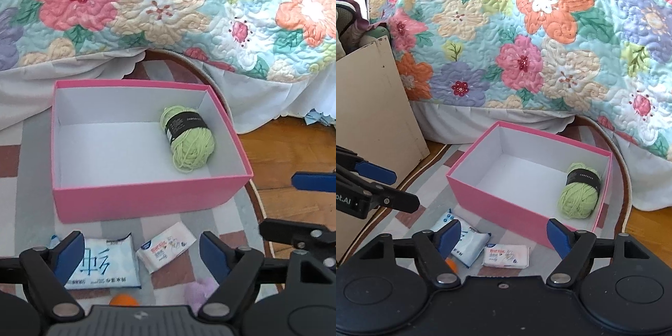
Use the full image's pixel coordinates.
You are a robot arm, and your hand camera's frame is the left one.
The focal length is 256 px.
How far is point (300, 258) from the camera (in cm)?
8.2
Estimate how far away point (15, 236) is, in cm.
34.5
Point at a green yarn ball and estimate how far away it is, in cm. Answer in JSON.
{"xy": [187, 138], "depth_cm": 43.1}
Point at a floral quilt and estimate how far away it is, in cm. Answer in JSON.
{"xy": [137, 10], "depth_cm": 34.0}
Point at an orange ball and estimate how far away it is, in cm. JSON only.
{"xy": [124, 300], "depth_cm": 30.2}
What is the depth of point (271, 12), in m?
0.34
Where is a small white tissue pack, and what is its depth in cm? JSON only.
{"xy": [166, 247], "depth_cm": 36.5}
